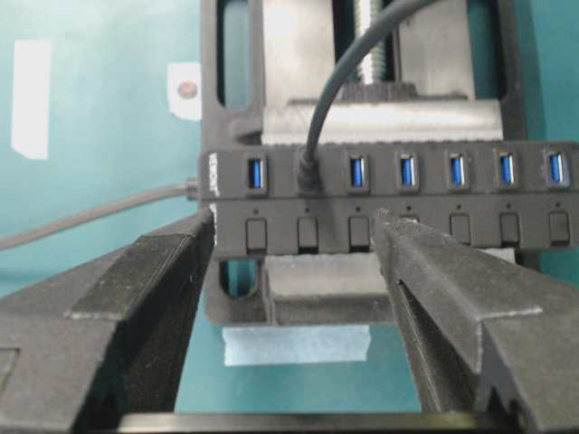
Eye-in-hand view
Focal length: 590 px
Checking: how far is the USB near (309, 175) from my camera right now, in cm?
Answer:
22.8 centimeters
Does the camera see the fixed hub near (389, 194) from a shorter distance than the spot at pixel (562, 263)? Yes or no?
Answer:
yes
Is the distance from the camera to the spot at pixel (133, 250) greater than the distance to the spot at pixel (59, 155)? Yes or no?
Answer:
no
Who's farther from the camera here, the spot at pixel (377, 113) or the spot at pixel (33, 268)?
Answer:
the spot at pixel (33, 268)
the spot at pixel (565, 224) further than 10 centimeters from cam
Yes or no?
Answer:
yes
need distance the USB near (309, 175) to the fixed hub near (389, 194)
I need it in cm.
Answer:
3.5 centimeters
Find the depth of the spot at pixel (231, 169). I need it in cm.
Answer:
23.8 centimeters
how far is the spot at pixel (231, 169) from the spot at pixel (133, 250) in real life
I need it in cm.
Answer:
12.4 centimeters
